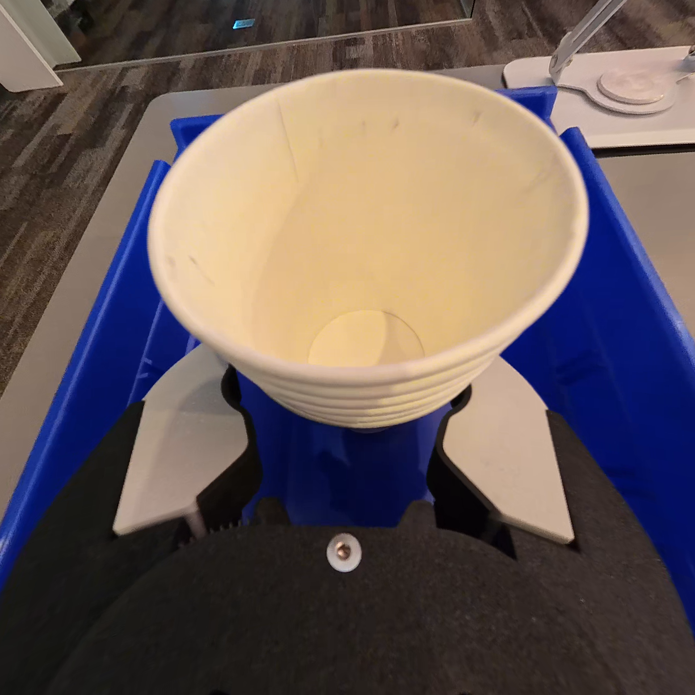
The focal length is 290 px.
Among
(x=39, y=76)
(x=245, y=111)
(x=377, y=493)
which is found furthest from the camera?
(x=39, y=76)

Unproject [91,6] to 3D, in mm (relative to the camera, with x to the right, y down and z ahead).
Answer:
(-2280, -3035, 2596)

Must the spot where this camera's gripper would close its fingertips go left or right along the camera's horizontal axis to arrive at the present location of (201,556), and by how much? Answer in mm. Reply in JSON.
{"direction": "left", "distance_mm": 23}

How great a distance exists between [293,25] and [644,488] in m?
3.14

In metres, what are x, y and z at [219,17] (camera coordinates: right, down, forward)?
(-1.004, -2.578, 2.281)

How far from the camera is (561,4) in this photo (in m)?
1.86

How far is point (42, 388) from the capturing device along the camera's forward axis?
0.718 ft

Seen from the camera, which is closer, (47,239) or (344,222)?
(344,222)

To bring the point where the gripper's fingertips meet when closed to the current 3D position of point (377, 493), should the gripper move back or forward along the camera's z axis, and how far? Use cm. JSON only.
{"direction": "forward", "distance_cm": 2.7}

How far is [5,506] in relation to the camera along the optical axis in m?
0.19

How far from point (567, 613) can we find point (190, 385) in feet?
0.32

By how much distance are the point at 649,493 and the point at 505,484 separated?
8.2 centimetres

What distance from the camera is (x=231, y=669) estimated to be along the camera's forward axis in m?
0.04

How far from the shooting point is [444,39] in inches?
71.32

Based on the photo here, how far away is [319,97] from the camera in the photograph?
0.08 m

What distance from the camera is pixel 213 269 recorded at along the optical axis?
0.254 feet

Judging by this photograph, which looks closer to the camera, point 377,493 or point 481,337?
point 481,337

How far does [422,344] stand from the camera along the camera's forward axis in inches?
5.07

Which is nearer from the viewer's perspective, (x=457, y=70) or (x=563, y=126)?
(x=563, y=126)

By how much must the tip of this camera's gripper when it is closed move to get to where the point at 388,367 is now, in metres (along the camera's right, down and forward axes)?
(0.007, 0.011, -0.099)

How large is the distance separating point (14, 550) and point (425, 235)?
0.16 m

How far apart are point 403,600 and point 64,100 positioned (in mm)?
3149

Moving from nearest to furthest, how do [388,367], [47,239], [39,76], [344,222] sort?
[388,367] < [344,222] < [47,239] < [39,76]

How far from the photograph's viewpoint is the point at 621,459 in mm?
112

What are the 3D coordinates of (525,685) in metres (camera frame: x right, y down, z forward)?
(0.023, 0.043, 0.037)

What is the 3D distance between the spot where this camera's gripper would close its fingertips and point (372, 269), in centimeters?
3.5

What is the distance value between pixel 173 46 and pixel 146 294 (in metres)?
3.19
